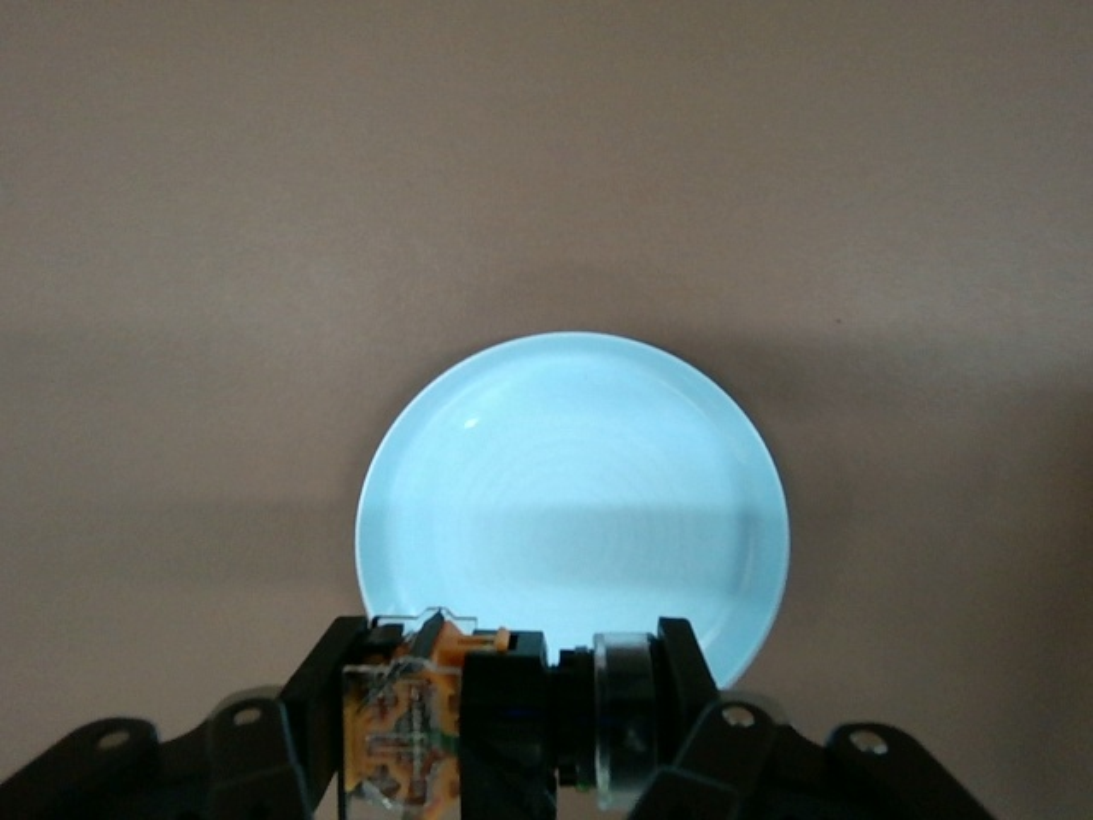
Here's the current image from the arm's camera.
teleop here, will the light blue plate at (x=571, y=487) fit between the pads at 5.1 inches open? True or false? false
